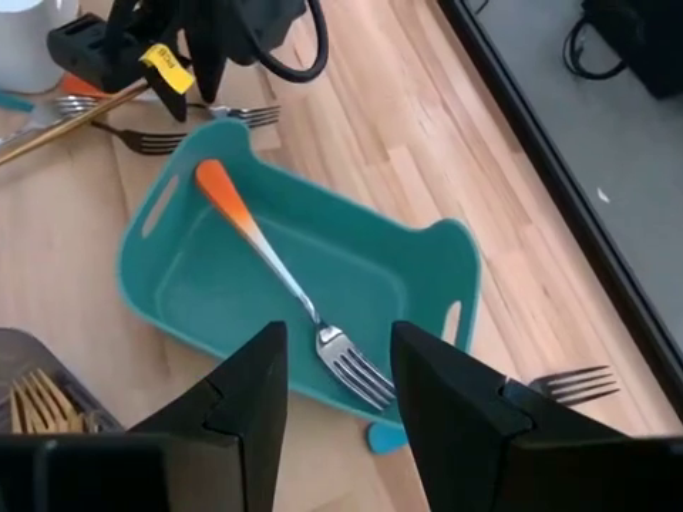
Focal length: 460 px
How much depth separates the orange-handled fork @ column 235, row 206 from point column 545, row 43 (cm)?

about 178.9 centimeters

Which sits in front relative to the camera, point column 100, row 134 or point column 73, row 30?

point column 73, row 30

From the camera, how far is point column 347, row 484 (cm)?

about 29.7 centimeters

